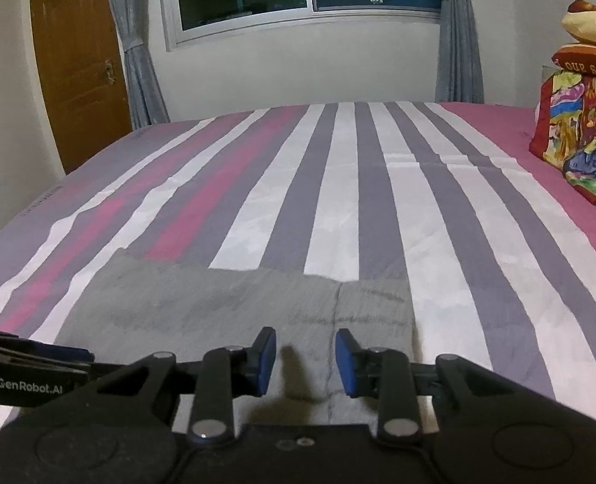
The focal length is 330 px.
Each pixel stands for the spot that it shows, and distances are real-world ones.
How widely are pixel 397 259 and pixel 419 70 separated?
175.1cm

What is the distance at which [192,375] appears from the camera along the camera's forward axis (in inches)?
3.39

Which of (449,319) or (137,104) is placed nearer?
(449,319)

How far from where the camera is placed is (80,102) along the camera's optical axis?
1.856 meters

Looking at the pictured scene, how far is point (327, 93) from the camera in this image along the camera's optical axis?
5.763 feet

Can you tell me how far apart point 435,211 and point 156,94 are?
1929mm

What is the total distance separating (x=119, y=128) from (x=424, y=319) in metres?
2.360

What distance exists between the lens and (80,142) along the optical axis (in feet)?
6.685

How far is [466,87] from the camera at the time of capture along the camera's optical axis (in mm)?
1484

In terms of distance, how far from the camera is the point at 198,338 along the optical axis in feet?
0.607

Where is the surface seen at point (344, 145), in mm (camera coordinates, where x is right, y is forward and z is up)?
(95, 657, 203)

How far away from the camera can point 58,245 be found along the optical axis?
0.455m

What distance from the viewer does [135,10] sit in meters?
1.419

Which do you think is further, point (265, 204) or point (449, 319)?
point (265, 204)

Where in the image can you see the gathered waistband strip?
(371,311)

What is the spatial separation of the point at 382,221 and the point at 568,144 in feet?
1.726

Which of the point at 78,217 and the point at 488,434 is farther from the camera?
the point at 78,217

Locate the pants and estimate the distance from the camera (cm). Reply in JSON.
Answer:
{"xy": [227, 307], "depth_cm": 20.0}

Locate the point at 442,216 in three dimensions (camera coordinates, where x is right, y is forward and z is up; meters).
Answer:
(0.180, 0.380, 0.034)
